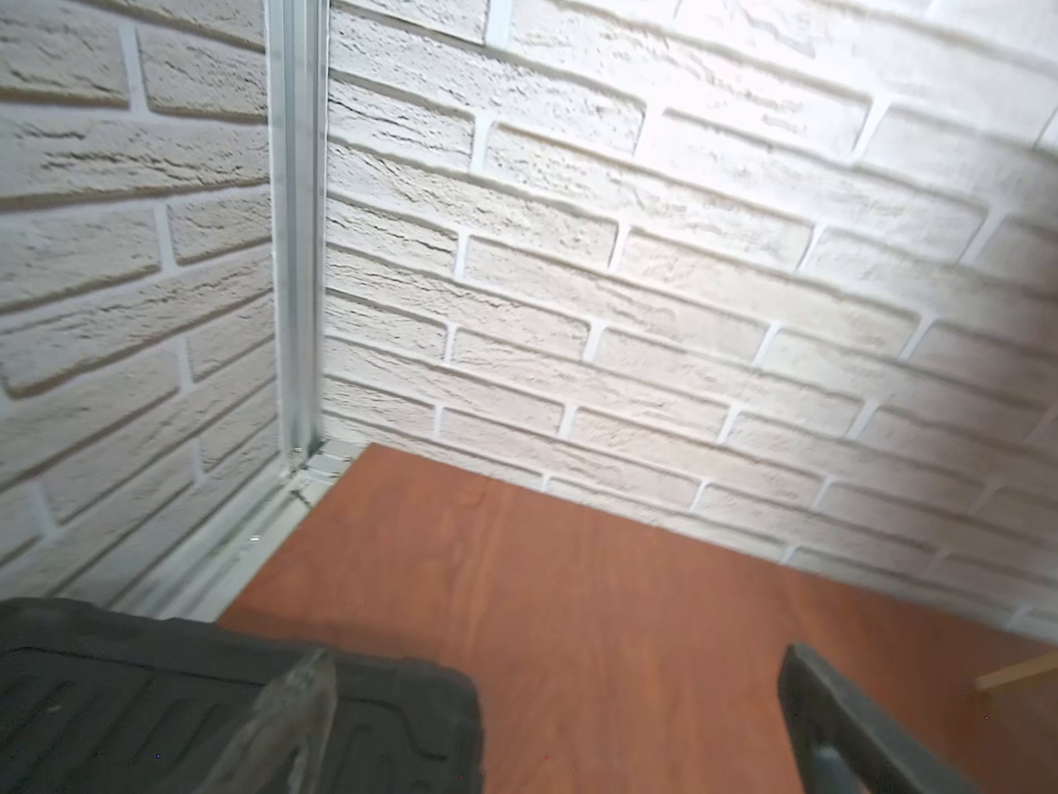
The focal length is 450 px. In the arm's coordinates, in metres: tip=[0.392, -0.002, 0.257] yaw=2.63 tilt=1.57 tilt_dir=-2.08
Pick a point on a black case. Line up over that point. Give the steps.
Black case: pixel (73, 695)
Spot straight below the gripper: below the image
Error right in the image ≈ -0.194 m
Error up in the image ≈ 0.068 m
Image right, in the arm's axes = (cos(yaw), sin(yaw)) = (cos(2.63), sin(2.63)) = (-0.872, 0.490)
Image up, in the arm's axes = (-sin(yaw), cos(yaw)) = (-0.490, -0.872)
Move = error right * image right + error up * image up = -0.194 * (-0.872, 0.490) + 0.068 * (-0.490, -0.872) = (0.136, -0.154) m
New position = tip + move = (0.392, -0.002) + (0.136, -0.154) = (0.528, -0.156) m
Distance to move = sqrt(0.136^2 + (-0.154)^2) = 0.205 m
Lined up before moving (within 0.02 m)? 0.205 >= 0.02, so no
